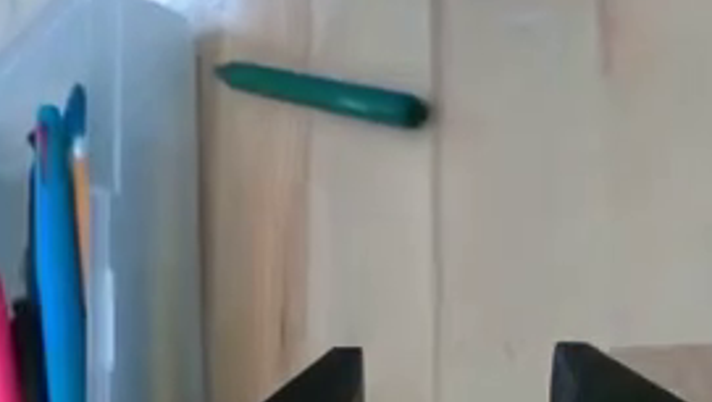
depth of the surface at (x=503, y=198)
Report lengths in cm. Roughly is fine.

17 cm.

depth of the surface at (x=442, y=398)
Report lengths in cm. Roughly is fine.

18 cm.

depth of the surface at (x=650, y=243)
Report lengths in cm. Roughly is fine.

15 cm.

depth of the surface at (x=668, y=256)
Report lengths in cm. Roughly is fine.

14 cm.

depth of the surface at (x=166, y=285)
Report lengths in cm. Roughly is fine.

24 cm.

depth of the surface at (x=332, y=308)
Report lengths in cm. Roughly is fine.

21 cm.

